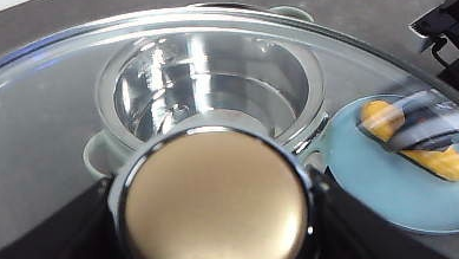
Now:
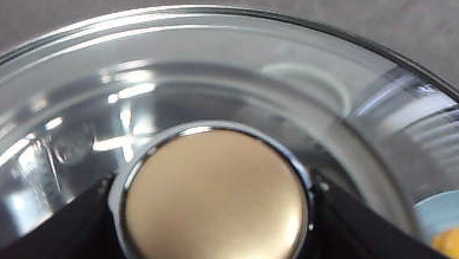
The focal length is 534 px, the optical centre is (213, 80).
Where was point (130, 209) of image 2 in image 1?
moved
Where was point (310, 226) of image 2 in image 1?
on the gripper
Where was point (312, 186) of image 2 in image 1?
on the gripper
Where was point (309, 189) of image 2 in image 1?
on the gripper
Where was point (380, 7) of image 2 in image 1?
out of view
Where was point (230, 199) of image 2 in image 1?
moved
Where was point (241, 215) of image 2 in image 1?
moved
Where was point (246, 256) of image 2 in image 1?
moved
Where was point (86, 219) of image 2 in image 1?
on the gripper
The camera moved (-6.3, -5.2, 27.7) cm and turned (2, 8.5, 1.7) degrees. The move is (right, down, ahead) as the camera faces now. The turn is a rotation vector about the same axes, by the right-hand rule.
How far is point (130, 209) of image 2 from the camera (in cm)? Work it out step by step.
Same point in image 1: it moved, so can't triangulate
Depth by eye: about 10.4 cm
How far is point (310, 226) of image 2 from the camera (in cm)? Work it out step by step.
Same point in image 1: it moves with the camera, so can't triangulate
Depth by eye: about 10.7 cm
